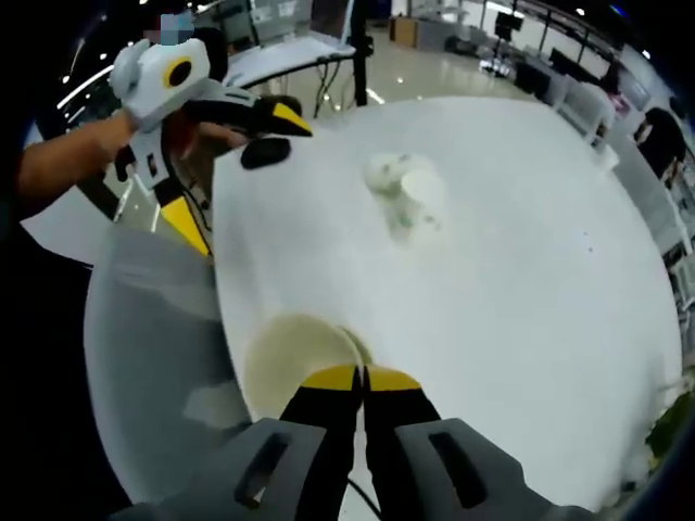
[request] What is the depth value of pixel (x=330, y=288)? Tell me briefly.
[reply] Somewhere near 26.1 centimeters.
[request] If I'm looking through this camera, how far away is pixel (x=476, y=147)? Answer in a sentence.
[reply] It's roughly 36.7 centimeters from the lens.
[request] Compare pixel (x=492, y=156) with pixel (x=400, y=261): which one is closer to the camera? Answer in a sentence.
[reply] The closer one is pixel (x=400, y=261).
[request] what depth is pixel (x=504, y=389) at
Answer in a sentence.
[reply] It's 19.8 centimeters away.
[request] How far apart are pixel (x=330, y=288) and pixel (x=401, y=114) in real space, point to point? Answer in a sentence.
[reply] I get 40.1 centimeters.
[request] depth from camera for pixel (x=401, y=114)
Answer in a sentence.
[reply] I'd say 41.4 centimeters.
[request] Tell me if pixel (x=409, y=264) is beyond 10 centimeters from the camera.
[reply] yes
